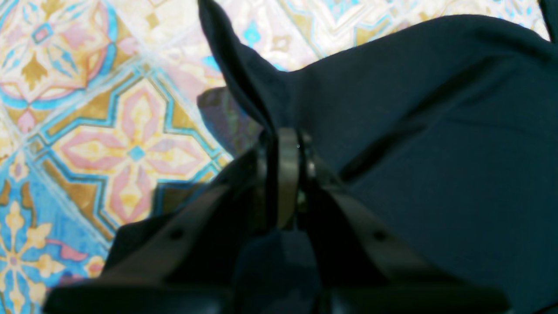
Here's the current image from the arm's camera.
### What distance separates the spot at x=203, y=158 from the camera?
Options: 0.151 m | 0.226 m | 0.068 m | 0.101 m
0.151 m

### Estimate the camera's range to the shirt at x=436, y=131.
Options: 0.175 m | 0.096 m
0.175 m

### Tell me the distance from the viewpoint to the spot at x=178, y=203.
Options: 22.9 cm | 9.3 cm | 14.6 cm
14.6 cm

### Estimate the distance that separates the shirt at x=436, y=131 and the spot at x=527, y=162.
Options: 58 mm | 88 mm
88 mm

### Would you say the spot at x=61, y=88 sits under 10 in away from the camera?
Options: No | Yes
Yes

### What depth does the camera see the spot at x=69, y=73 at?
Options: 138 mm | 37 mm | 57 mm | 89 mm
138 mm

